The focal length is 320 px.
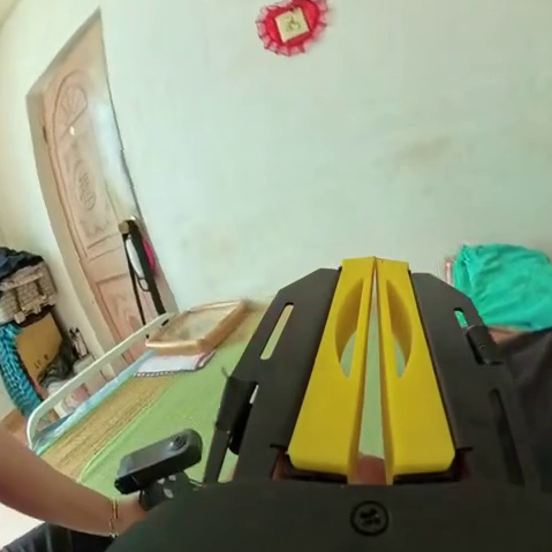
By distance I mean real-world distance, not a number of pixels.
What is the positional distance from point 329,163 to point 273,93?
1.142 feet

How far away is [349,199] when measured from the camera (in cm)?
115.1

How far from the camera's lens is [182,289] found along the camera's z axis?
168.6cm

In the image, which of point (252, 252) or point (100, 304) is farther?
point (100, 304)

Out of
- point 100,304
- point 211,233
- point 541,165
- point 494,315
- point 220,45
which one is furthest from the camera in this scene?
point 100,304

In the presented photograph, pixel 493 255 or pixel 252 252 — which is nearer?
pixel 493 255

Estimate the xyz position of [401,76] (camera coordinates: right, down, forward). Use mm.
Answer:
(384, -681, 917)

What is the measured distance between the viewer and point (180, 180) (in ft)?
4.762

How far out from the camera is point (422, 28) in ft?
2.697

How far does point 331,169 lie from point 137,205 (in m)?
1.043

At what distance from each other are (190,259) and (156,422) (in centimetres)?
82.0

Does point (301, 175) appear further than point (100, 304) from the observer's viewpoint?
No

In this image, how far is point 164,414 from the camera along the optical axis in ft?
3.196

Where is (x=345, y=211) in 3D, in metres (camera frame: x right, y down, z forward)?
(0.250, -0.239, 1.173)

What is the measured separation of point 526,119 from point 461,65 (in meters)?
0.289

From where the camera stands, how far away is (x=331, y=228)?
48.05 inches

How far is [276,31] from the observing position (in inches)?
41.09

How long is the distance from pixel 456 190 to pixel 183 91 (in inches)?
47.25

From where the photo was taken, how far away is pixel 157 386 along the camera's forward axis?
1.152 meters

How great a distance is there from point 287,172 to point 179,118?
22.88 inches

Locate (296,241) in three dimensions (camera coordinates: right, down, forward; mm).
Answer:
(80, -136, 1302)

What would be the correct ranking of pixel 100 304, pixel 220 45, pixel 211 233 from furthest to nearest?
pixel 100 304 → pixel 211 233 → pixel 220 45

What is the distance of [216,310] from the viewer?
4.871ft
